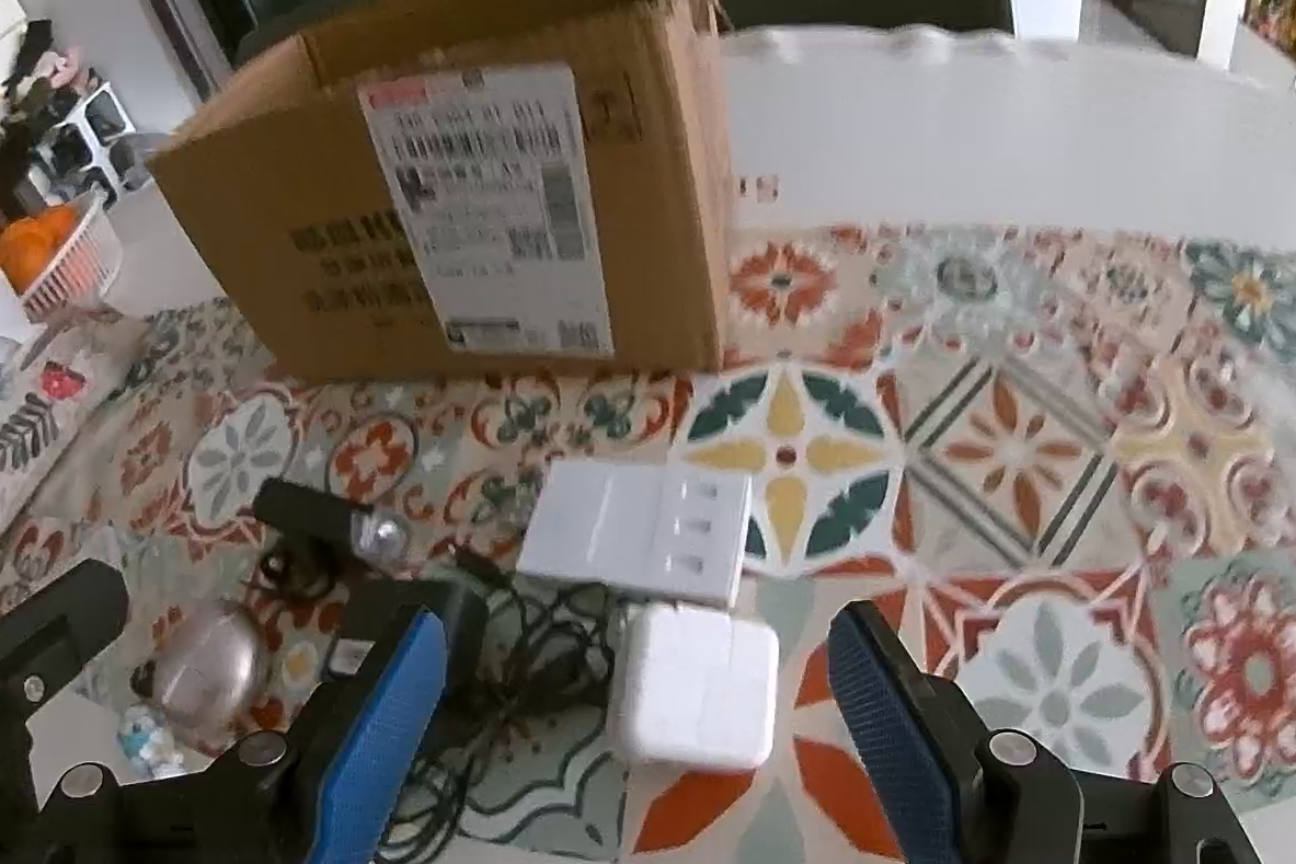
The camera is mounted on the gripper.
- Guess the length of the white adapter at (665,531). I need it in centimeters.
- 7.5 cm
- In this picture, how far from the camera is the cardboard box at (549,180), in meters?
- 0.213 m
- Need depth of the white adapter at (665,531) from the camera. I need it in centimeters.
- 22.7 cm
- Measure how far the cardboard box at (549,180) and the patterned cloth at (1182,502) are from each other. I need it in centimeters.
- 26.8 cm
